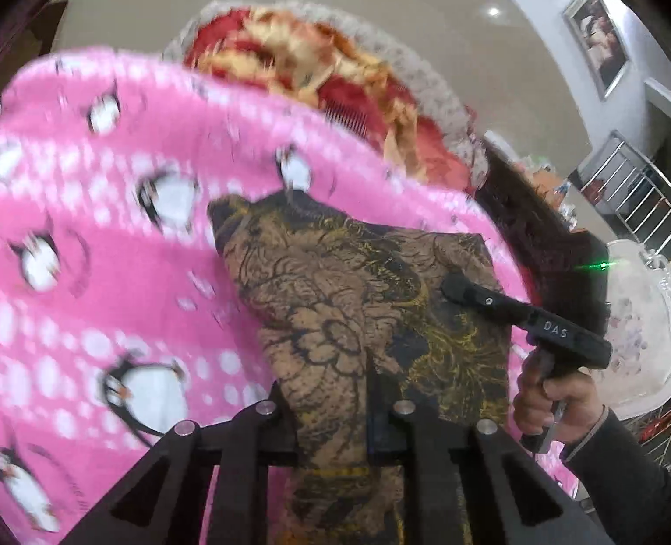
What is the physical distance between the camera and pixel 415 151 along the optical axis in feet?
2.587

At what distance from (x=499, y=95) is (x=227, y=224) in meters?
1.531

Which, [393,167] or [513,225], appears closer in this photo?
[393,167]

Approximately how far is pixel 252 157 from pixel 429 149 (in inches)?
32.25

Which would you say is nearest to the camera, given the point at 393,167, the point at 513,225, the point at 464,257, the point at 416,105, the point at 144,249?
the point at 144,249

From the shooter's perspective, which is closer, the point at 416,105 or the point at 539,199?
the point at 416,105

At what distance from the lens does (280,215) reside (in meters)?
0.167

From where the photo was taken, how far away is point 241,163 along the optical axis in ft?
0.663

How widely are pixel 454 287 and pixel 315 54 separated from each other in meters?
0.621

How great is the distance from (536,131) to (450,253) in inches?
70.16

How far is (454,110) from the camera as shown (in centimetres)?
85.2

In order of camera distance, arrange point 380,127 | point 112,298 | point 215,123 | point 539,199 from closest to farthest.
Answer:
point 112,298 < point 215,123 < point 380,127 < point 539,199

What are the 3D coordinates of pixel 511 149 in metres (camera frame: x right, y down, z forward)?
(0.978, -0.696, 1.151)

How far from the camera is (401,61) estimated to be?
691 mm

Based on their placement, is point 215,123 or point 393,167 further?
point 393,167

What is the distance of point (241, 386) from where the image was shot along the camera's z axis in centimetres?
14.0

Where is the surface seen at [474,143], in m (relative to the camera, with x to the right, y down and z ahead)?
(0.611, -0.574, 0.974)

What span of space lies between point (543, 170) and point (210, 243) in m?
1.833

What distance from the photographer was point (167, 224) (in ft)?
0.540

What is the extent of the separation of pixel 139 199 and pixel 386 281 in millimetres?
189

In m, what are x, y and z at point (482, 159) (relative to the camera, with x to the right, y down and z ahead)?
(0.672, -0.523, 1.023)

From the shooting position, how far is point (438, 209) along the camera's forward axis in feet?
1.600

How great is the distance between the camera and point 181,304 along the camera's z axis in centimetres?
14.7
